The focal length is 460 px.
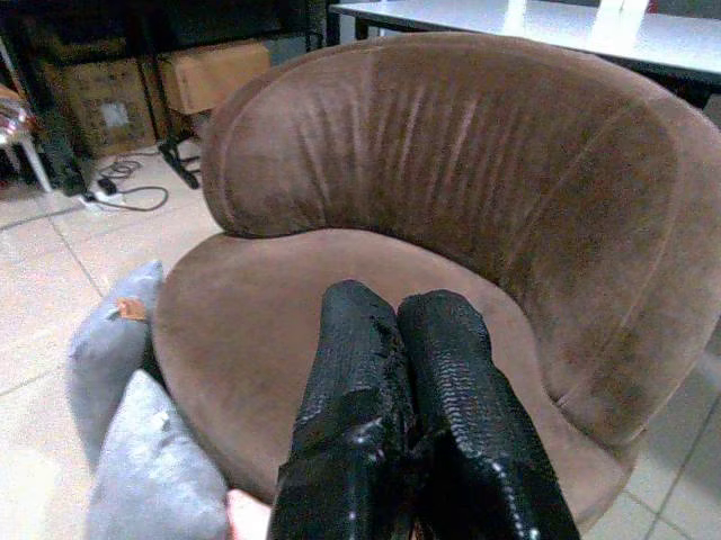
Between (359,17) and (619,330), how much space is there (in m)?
0.99

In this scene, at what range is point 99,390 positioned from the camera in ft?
2.36

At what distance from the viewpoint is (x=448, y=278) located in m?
0.81

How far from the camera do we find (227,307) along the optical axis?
706mm

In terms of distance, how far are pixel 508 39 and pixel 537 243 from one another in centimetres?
38.7

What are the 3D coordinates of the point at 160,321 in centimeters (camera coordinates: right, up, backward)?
(-31.9, -9.0, -72.7)

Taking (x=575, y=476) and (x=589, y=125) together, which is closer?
(x=575, y=476)

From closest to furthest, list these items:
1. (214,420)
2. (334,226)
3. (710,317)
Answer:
(710,317)
(214,420)
(334,226)

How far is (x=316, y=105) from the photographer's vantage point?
86.2cm

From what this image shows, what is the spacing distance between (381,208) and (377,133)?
5.75 inches

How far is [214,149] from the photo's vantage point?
843 millimetres

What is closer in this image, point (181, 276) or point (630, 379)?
point (630, 379)

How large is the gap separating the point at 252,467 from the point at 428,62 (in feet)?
2.38

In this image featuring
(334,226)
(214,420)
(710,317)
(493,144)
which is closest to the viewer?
(710,317)

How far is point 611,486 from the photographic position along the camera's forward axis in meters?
0.55

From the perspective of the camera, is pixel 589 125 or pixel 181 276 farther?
pixel 181 276

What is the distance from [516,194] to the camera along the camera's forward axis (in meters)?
0.74

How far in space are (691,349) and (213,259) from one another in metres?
0.72

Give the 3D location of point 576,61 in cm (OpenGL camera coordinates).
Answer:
(34.9, 32.9, -73.1)

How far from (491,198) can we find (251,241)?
45.8 centimetres

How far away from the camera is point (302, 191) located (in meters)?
0.90

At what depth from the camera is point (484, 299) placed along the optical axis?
2.536ft

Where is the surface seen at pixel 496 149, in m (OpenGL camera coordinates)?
(0.228, 0.195, -0.763)
